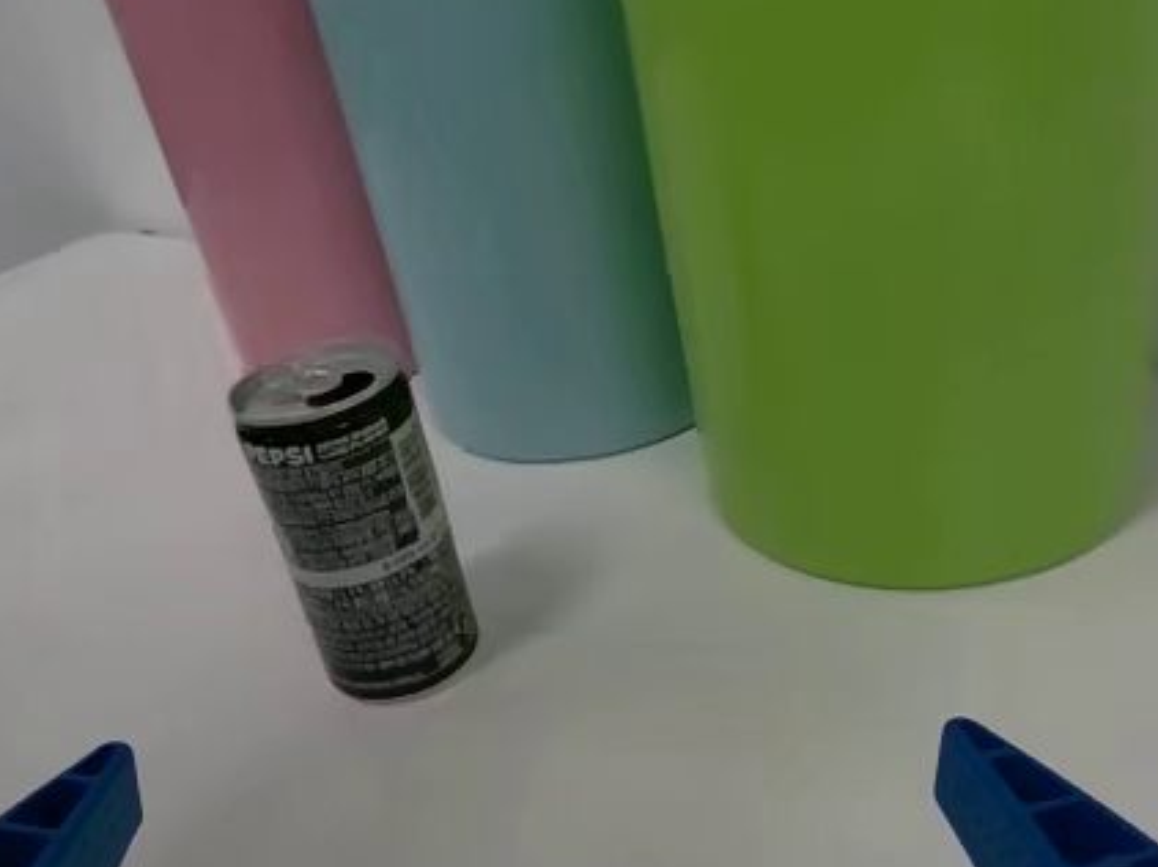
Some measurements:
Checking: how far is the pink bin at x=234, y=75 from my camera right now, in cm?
Estimated at 47.9cm.
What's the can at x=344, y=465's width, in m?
Maybe 0.048m.
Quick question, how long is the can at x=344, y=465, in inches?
Approximately 4.3in.
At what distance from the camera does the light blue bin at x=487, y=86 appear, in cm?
Its depth is about 37.6cm.
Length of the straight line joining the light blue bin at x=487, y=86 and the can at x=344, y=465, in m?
Around 0.156m, point to point.
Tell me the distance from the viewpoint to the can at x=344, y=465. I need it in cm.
It's about 30.0cm away.
